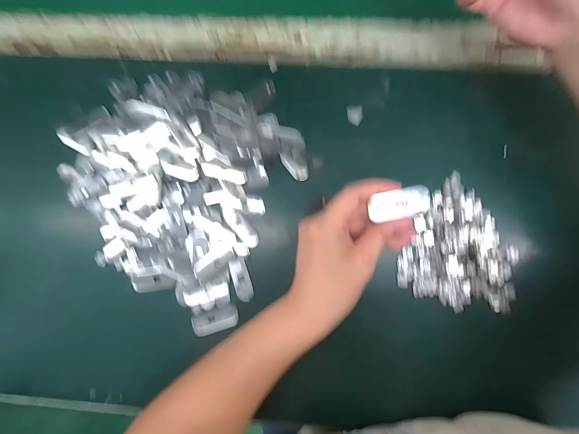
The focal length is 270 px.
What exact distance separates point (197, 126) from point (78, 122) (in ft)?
0.478

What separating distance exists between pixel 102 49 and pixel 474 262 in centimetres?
49.0

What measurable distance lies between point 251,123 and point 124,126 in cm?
13.9

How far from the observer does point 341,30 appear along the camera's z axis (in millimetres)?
317

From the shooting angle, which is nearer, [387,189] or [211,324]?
[387,189]

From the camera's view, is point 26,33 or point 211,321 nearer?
point 211,321

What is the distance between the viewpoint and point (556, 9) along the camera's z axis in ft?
0.659

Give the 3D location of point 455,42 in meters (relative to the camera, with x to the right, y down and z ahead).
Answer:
(0.185, -0.194, 0.306)

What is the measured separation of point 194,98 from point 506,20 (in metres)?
0.304

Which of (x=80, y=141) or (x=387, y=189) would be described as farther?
(x=80, y=141)

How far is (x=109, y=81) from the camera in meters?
0.326

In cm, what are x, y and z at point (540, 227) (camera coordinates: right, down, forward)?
(30.5, 1.3, 33.3)

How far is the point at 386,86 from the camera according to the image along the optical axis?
30.9cm

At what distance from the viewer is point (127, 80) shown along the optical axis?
1.065ft

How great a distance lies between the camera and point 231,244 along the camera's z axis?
29.7 centimetres

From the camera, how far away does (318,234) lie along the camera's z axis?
0.680ft

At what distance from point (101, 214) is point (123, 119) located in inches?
4.30

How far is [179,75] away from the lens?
0.326 metres

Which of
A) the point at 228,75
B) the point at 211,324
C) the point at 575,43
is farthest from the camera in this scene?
the point at 228,75

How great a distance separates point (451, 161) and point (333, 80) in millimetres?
158

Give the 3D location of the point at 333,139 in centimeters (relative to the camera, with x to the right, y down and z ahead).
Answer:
(5.0, -8.8, 31.2)

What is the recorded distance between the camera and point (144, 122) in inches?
12.10

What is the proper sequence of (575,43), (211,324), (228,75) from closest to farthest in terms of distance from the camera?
1. (575,43)
2. (211,324)
3. (228,75)
